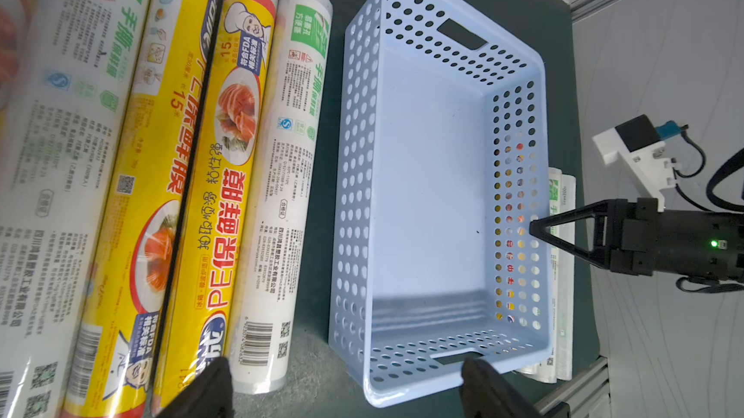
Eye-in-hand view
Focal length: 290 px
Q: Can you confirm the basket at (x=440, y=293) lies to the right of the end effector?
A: Yes.
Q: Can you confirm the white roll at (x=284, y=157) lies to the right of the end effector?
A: No.
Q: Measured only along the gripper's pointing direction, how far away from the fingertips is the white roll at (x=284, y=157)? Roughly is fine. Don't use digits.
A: One hundred fifty millimetres.
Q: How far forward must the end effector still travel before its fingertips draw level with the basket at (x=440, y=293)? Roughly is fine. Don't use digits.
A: Two hundred fourteen millimetres.
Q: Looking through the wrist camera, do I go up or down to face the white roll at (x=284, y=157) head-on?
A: Up.
